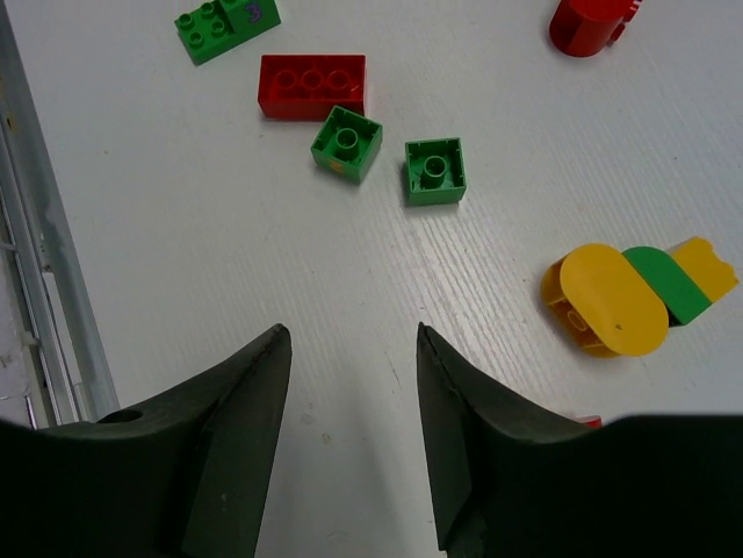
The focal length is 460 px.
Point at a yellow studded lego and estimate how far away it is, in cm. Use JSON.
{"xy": [713, 273], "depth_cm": 23.3}
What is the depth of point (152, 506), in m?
0.06
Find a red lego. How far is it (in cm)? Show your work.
Location: (300, 86)
Edge pixels: (259, 87), (363, 87)
Apparent size = 363 - 259 = 104 px
True size ≈ 6.3 cm
Depth = focal length * true size / apparent size = 460 * 6.3 / 104 = 27.9 cm
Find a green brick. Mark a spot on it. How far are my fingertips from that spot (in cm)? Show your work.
Where the fingertips would meet: pixel (352, 336), depth ≈ 14.9 cm
Green brick: pixel (346, 144), depth ≈ 27.6 cm
Ahead = object depth - fingertip depth = 27.6 - 14.9 = 12.7 cm
Right of the fingertips ≈ -0.9 cm
Down from the fingertips ≈ -10.2 cm
Straight-line distance = sqrt(ahead^2 + right^2 + down^2) = sqrt(12.7^2 + (-0.9)^2 + (-10.2)^2) = 16.3 cm
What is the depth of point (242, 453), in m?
0.10
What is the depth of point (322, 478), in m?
0.25
